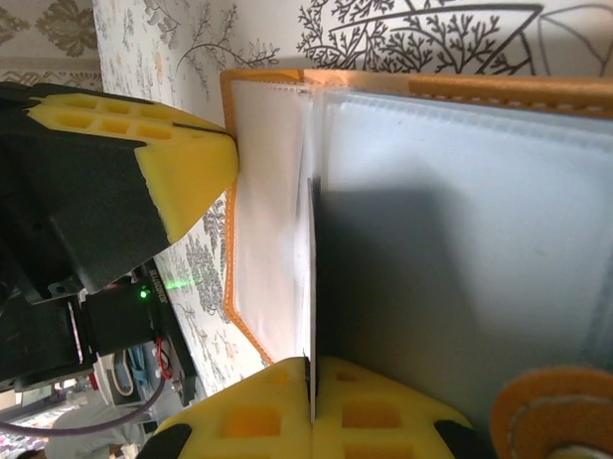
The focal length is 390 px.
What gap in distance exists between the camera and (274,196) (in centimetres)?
12.5

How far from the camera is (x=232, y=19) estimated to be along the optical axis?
135mm

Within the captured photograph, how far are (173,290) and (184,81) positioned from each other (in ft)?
0.66

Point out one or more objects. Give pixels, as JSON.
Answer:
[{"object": "thin sheet", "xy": [311, 269]}]

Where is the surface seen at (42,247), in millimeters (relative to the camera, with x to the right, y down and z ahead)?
(-88, 6, 128)

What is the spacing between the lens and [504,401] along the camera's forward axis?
61mm

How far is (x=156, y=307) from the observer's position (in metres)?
0.37

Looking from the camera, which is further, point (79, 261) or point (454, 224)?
point (79, 261)

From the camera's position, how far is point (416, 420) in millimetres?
63

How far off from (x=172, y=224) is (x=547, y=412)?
11.1cm

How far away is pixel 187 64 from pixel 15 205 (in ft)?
0.34

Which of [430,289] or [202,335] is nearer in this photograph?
[430,289]

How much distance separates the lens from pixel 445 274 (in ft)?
0.23

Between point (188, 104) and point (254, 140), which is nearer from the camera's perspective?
point (254, 140)

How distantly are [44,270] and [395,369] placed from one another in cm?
12.2

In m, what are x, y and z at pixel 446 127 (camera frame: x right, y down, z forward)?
(0.024, -0.017, 0.065)

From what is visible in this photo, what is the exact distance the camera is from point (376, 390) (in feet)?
0.24

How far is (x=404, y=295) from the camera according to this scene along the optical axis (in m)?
0.08
